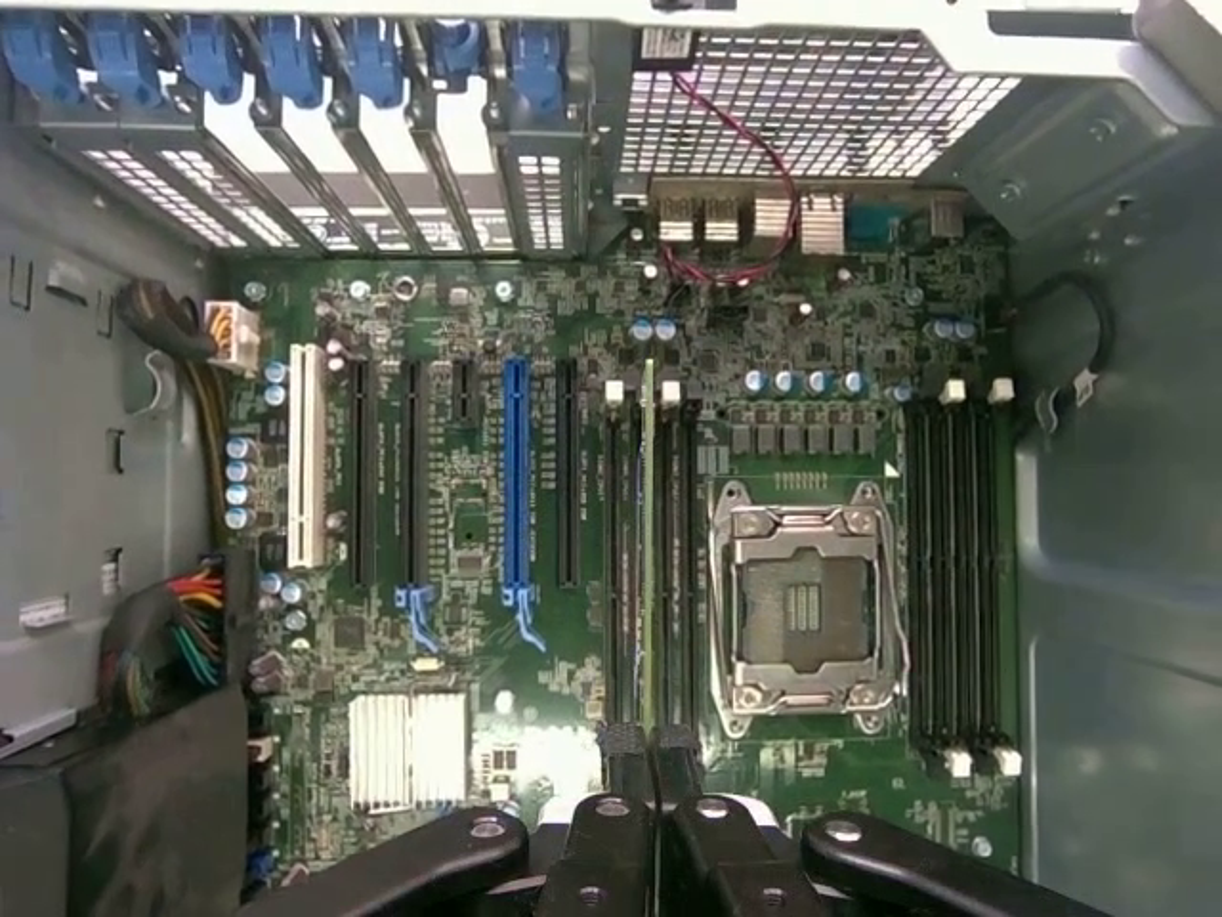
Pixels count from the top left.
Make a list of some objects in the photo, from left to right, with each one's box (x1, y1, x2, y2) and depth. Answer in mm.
- black cable: [99, 583, 178, 714], 229 mm
- multicolored wire bundle: [113, 651, 153, 718], 227 mm
- black cable: [115, 279, 218, 363], 239 mm
- multicolored wire bundle: [168, 567, 223, 688], 266 mm
- black cable: [178, 361, 227, 546], 289 mm
- multicolored wire bundle: [208, 309, 233, 352], 273 mm
- green motherboard: [229, 224, 1020, 869], 303 mm
- silver heatsink: [349, 693, 468, 814], 293 mm
- red cable: [663, 73, 800, 285], 310 mm
- silver CPU socket: [708, 481, 909, 737], 305 mm
- black cable: [1016, 271, 1115, 374], 260 mm

